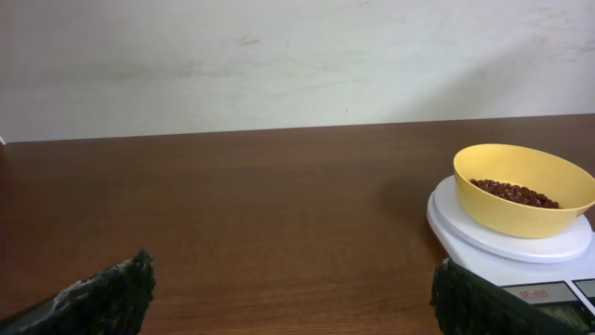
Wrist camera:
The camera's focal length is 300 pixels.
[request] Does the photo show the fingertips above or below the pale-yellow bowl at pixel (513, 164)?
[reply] below
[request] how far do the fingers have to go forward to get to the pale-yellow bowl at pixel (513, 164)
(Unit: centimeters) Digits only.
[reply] 24.2
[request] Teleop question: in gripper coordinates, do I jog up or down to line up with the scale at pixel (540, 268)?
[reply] down
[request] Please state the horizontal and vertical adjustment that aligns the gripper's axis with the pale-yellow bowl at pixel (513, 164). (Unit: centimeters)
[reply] right 24.9 and down 7.6
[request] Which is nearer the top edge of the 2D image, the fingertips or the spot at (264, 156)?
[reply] the spot at (264, 156)
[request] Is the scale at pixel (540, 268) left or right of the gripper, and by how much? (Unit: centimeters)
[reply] right 22.2
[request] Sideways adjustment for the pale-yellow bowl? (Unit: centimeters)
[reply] right 24.9
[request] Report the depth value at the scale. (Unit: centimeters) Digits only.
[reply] 27.2
